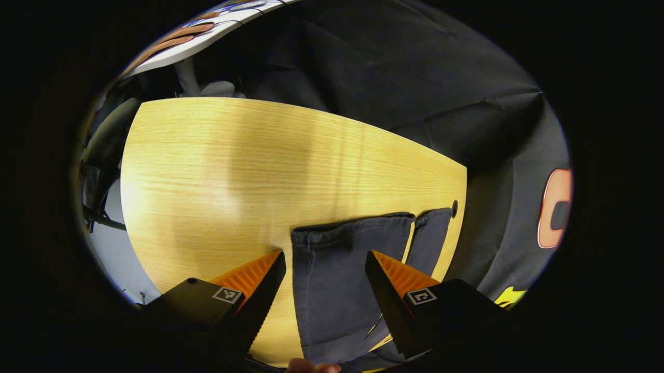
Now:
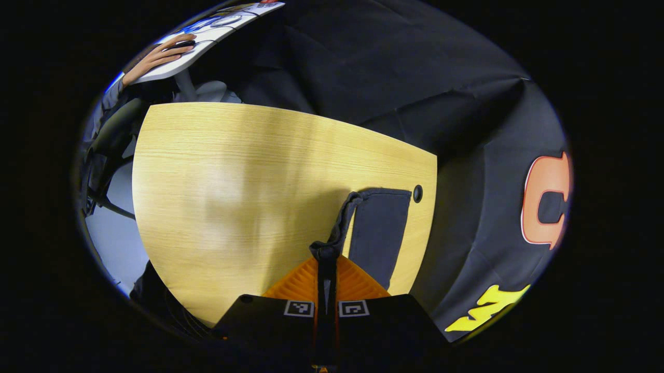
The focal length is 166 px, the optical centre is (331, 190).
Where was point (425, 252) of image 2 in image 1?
[451, 262]
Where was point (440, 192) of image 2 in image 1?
[469, 205]
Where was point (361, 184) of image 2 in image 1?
[422, 209]
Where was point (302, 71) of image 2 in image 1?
[322, 73]
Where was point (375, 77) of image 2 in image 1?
[406, 84]
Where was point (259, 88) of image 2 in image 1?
[271, 91]
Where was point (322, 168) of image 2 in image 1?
[395, 197]
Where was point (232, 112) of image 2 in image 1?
[285, 119]
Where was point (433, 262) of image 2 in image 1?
[458, 271]
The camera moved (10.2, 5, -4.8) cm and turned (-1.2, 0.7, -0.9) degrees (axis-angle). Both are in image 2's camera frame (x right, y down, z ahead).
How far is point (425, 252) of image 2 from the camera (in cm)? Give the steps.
Same point in image 1: (451, 262)
Lens distortion: too large to triangulate
Estimated depth ≈ 54.4 cm
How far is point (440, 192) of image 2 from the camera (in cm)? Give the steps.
Same point in image 1: (469, 205)
Lens distortion: too large to triangulate
Estimated depth ≈ 51.3 cm
